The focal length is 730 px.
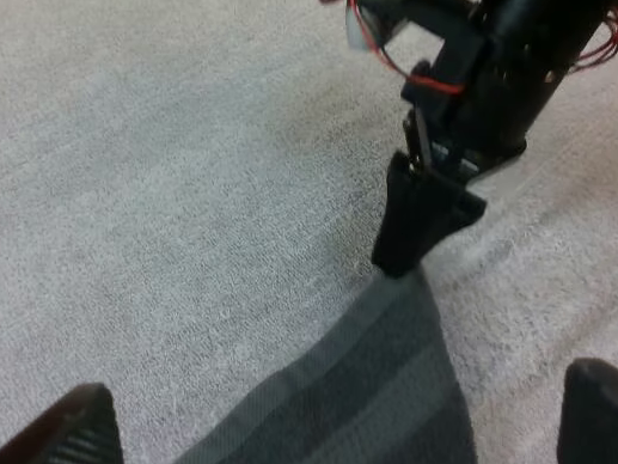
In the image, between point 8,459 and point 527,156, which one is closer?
point 8,459

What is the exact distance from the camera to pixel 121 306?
40.7cm

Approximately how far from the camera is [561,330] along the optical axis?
43.5 cm

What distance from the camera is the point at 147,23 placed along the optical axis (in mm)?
537

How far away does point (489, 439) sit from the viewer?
0.391 meters

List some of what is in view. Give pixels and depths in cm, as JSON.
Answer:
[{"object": "towel", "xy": [371, 419], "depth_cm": 38.7}]

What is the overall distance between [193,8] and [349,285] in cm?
25.8

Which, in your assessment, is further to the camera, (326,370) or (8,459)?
(326,370)

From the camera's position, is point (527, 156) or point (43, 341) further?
point (527, 156)

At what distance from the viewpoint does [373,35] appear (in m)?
0.380

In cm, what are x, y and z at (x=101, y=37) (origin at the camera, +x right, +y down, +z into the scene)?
(-14.9, -13.9, 52.3)

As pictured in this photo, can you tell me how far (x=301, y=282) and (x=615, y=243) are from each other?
0.685 ft

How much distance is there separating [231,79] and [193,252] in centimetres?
14.8

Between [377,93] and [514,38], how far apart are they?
20.9 centimetres

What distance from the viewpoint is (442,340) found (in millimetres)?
419

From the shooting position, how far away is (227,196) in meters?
0.460

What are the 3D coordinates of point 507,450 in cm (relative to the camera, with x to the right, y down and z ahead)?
(10.5, 11.5, 38.9)

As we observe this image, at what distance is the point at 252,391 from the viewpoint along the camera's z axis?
389 mm
